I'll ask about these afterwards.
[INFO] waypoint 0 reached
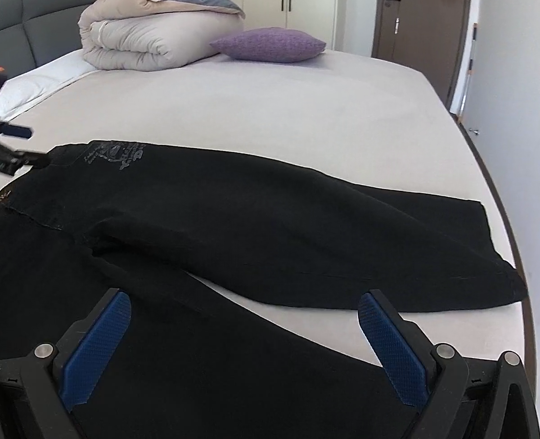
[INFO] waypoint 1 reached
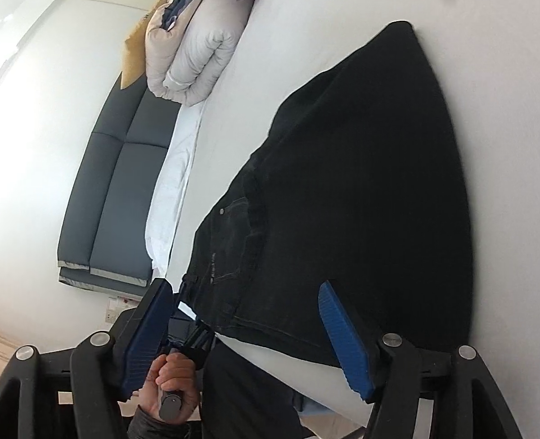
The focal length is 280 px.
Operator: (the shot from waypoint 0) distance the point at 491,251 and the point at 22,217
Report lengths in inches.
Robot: 30.6
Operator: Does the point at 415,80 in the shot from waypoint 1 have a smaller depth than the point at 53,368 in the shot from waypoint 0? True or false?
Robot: false
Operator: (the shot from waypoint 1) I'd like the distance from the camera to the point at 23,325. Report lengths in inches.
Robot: 57.1
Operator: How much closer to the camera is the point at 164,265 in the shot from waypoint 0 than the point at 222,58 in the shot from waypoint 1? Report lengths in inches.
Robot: 29.5
